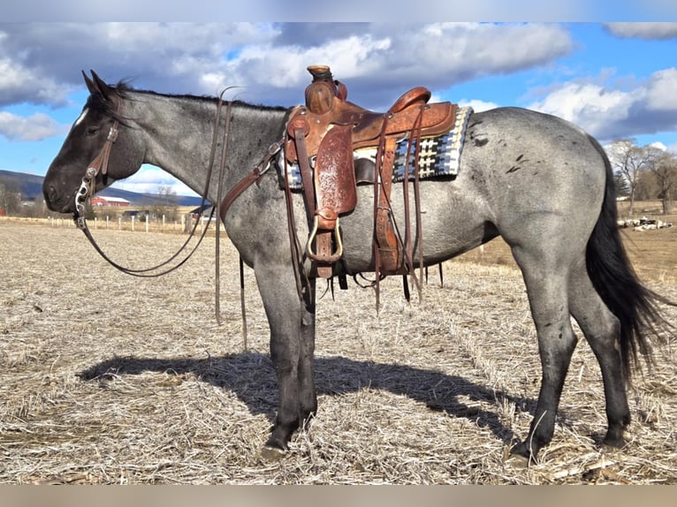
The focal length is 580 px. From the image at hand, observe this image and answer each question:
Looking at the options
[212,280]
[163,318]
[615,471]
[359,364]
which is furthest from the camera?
[212,280]

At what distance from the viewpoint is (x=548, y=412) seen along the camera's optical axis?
4.22 metres

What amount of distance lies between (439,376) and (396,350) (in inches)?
54.9

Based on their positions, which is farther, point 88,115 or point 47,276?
point 47,276

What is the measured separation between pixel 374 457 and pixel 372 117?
2581mm

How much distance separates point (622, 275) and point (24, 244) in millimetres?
30556

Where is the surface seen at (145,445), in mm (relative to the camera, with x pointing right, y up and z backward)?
(-1513, -1506, -4516)

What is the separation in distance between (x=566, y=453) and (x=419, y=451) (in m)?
1.10

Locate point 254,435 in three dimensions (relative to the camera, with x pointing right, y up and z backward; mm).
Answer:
(-696, -1522, -4805)

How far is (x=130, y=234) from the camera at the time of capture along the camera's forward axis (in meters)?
44.6

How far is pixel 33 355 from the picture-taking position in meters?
7.35

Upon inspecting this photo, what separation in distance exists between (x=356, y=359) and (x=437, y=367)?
41.9 inches

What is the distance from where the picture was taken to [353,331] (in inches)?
354

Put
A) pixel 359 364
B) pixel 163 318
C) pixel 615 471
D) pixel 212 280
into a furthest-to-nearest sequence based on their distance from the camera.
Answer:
pixel 212 280
pixel 163 318
pixel 359 364
pixel 615 471

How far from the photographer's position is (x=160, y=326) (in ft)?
31.7

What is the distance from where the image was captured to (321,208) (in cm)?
430

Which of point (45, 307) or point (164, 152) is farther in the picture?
point (45, 307)

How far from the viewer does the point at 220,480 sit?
4012mm

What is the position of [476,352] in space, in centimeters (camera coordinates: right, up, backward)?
(174, -125, -726)

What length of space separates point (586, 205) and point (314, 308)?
2.35 m

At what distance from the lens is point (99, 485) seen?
153 inches

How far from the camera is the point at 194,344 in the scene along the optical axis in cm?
828

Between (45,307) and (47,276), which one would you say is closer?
(45,307)
